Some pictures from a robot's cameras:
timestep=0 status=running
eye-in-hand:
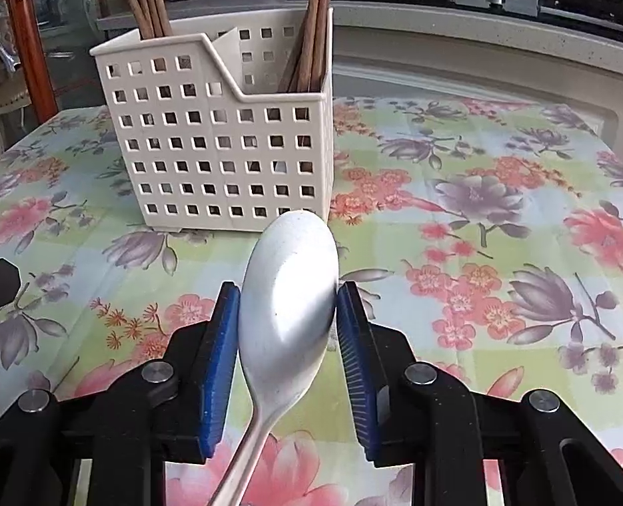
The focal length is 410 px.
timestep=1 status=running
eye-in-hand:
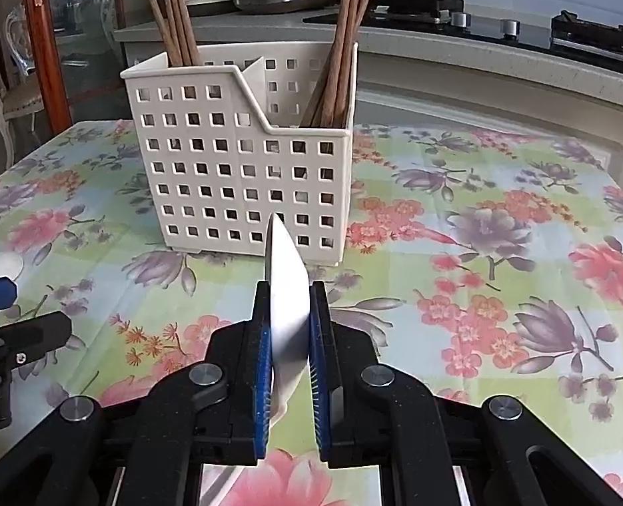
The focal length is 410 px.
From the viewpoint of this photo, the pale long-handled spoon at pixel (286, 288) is 121 millimetres away.
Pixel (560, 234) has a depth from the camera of 325 millimetres.
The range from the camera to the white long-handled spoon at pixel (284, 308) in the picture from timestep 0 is 118 millimetres.
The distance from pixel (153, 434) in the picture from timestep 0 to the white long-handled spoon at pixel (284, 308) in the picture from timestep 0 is 59 millimetres.
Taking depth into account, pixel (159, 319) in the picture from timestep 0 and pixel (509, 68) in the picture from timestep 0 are 628 millimetres apart.
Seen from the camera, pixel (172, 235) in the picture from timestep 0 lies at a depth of 304 millimetres.
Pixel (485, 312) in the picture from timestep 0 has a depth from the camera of 233 millimetres.
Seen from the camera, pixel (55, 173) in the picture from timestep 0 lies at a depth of 398 millimetres.
